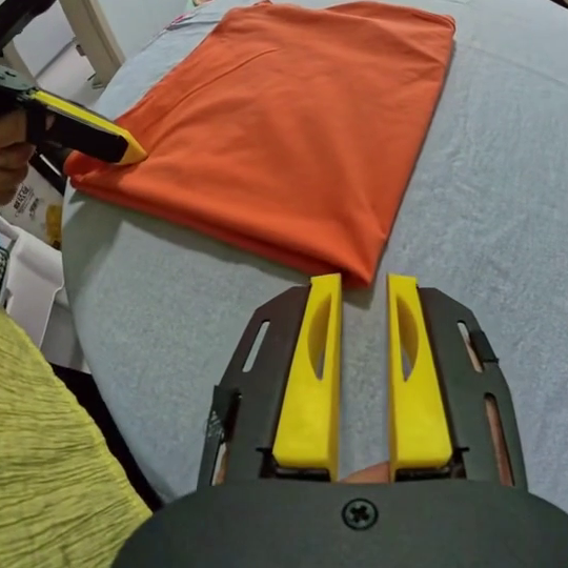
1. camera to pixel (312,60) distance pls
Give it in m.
0.401
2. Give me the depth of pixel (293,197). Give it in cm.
30.9
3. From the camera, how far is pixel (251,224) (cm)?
29.5
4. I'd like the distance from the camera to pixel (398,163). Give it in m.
0.304
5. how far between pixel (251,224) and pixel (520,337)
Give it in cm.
29.7
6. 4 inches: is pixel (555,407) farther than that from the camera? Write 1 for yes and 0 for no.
1
